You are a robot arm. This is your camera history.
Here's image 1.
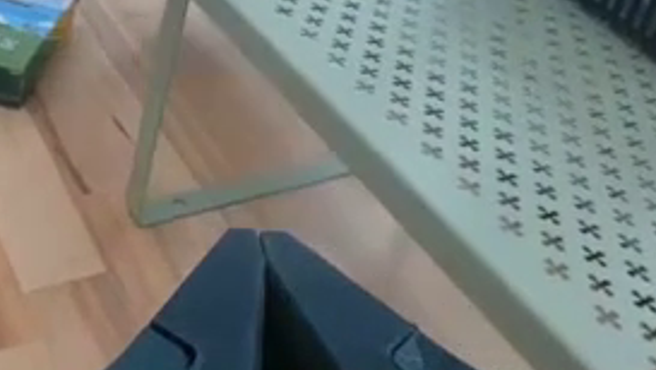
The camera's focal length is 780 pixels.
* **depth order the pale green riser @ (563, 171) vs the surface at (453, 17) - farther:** The surface at (453, 17)
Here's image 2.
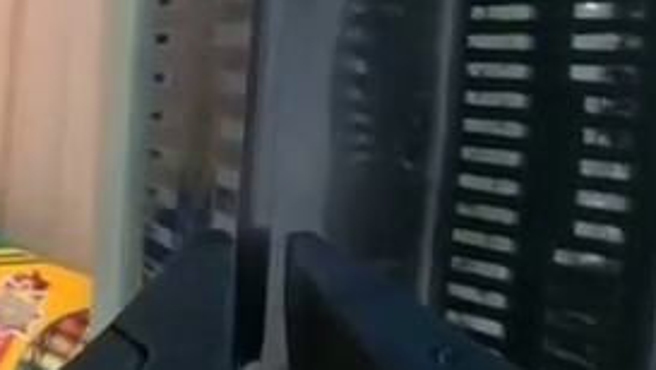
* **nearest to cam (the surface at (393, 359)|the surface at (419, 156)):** The surface at (393, 359)
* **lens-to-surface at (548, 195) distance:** 19.4 centimetres
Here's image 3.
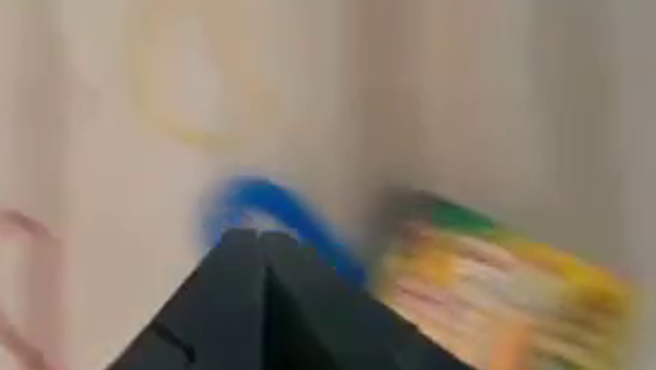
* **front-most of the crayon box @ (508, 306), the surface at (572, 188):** The crayon box @ (508, 306)
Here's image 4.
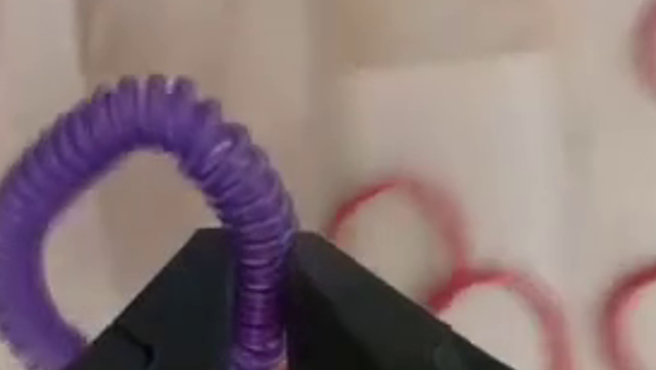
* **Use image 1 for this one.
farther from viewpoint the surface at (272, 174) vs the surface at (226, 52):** The surface at (226, 52)
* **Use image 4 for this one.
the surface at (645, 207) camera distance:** 17.4 centimetres
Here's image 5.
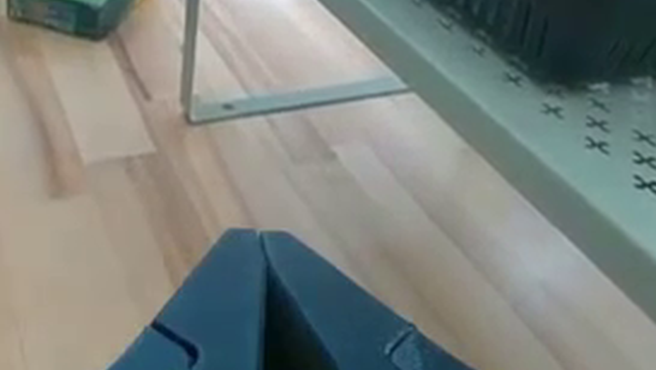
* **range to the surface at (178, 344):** 7.0 centimetres
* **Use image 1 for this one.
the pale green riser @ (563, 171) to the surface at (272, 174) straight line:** 22.4 centimetres
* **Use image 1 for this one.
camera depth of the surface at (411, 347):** 7.5 centimetres
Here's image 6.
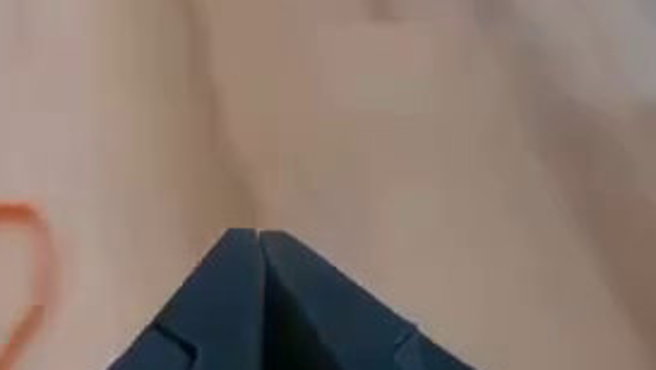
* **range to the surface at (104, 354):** 22.0 centimetres
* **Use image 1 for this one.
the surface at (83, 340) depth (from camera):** 32.9 centimetres
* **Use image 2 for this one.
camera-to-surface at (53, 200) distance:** 30.2 centimetres
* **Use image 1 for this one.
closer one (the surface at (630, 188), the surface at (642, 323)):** The surface at (642, 323)
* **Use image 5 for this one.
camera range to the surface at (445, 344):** 35.4 centimetres
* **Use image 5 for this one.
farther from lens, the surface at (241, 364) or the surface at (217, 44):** The surface at (217, 44)
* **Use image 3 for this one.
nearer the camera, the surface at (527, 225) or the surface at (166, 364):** The surface at (166, 364)
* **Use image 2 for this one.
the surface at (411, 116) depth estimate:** 20.2 centimetres
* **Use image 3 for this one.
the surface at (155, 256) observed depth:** 27.9 centimetres
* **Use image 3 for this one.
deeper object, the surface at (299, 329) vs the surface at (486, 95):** The surface at (486, 95)
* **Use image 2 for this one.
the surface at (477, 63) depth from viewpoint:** 20.7 centimetres
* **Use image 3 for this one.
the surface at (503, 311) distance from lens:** 29.3 centimetres
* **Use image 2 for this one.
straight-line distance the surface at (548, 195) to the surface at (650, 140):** 2.7 centimetres
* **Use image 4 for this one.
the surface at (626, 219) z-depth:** 17.4 centimetres
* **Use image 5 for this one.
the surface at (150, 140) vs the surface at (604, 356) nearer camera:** The surface at (604, 356)
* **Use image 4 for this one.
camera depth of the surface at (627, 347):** 17.8 centimetres
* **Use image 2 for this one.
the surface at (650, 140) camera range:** 17.7 centimetres
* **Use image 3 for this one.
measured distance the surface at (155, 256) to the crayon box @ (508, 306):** 12.7 centimetres
